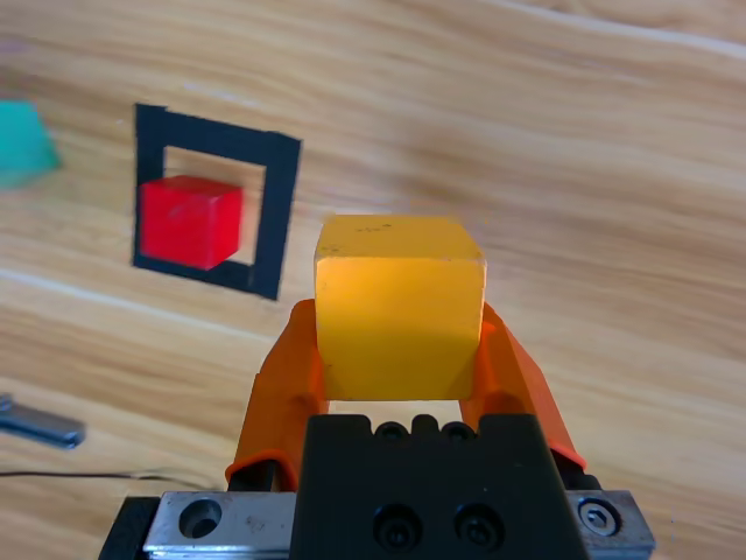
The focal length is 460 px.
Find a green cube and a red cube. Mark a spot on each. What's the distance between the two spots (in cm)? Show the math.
Green cube: pixel (21, 140), depth ≈ 26.1 cm
Red cube: pixel (190, 221), depth ≈ 24.2 cm
Difference across the image ≈ 11.7 cm
Depth difference = 26.1 − 24.2 = 1.9 cm
Straight-line distance = √(difference across the image² + depth difference²) = √(11.7² + 1.9²) = 11.9 cm
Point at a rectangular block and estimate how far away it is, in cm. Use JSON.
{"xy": [399, 309], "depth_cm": 11.7}
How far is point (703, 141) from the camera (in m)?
0.232
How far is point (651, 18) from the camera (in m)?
0.218
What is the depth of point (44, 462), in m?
0.374
